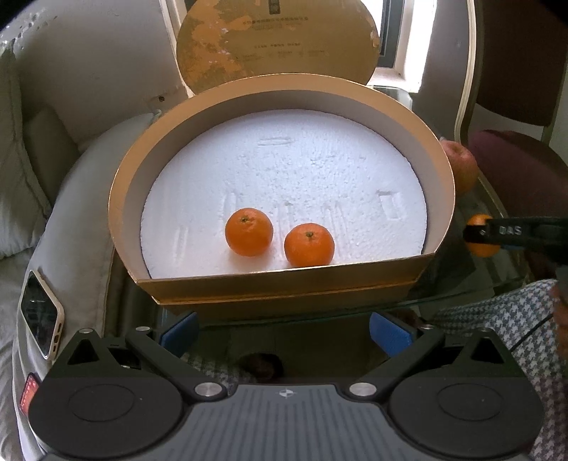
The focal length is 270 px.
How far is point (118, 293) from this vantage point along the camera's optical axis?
27.9cm

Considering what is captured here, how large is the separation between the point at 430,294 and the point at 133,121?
1.872 ft

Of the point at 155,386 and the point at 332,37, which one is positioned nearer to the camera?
the point at 155,386

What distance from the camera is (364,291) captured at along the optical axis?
0.206 m

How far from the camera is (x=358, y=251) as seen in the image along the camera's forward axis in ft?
0.822

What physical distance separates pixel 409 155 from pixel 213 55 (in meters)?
0.356

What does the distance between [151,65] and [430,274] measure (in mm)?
615

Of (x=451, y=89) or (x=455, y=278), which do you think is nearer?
(x=455, y=278)

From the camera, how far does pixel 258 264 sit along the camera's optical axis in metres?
0.248

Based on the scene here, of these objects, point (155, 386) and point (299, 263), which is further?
point (299, 263)

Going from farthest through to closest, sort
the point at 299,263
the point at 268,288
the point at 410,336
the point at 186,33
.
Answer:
1. the point at 186,33
2. the point at 299,263
3. the point at 268,288
4. the point at 410,336

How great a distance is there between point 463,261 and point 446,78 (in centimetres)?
40.4

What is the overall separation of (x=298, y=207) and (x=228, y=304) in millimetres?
130

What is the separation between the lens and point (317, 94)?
34.9 cm

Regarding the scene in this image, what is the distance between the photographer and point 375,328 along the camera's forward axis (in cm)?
12.9

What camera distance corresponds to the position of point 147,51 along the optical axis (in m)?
0.365

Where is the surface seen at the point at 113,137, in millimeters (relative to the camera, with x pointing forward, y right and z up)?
(393, -335, 215)

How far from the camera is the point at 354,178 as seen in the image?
0.985 feet

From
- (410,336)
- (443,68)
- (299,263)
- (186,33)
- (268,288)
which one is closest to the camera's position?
(410,336)

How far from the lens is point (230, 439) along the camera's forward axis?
0.138ft

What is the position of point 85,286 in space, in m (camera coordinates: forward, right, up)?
(0.258, -0.254, -0.047)

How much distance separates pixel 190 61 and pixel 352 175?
0.346 m

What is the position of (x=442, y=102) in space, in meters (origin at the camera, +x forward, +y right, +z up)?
(0.437, 0.332, 0.318)
